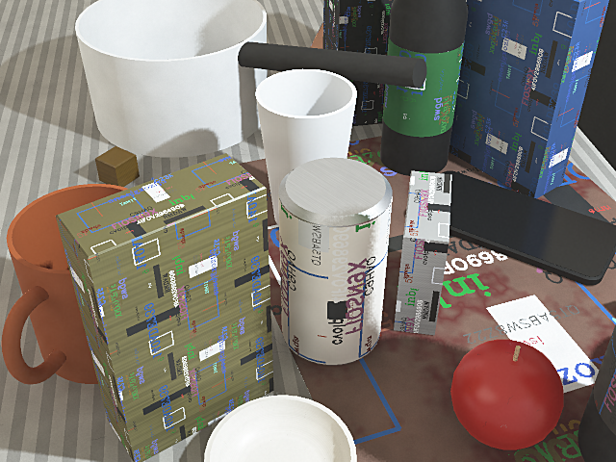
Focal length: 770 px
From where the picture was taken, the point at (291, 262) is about 454 mm away.
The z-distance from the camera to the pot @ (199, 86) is 648 mm.
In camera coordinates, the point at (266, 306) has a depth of 433 mm.
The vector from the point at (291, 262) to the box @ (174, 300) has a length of 89 mm.
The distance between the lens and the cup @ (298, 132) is 532 mm.
